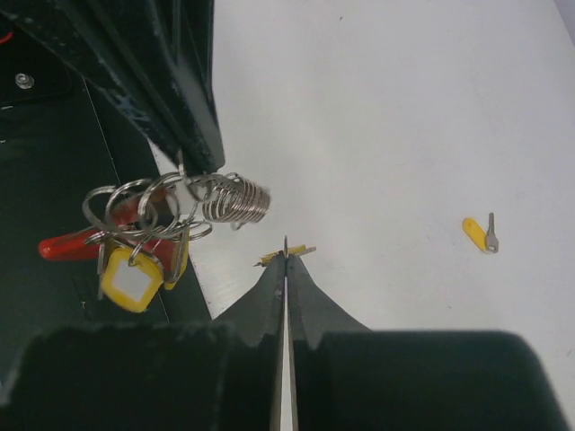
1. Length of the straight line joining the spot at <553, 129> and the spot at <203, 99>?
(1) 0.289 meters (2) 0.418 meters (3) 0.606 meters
(3) 0.606 meters
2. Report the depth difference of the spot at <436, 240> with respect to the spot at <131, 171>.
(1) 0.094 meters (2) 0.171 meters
(1) 0.094 meters
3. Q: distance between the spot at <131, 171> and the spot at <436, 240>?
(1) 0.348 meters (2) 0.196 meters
(1) 0.348 meters
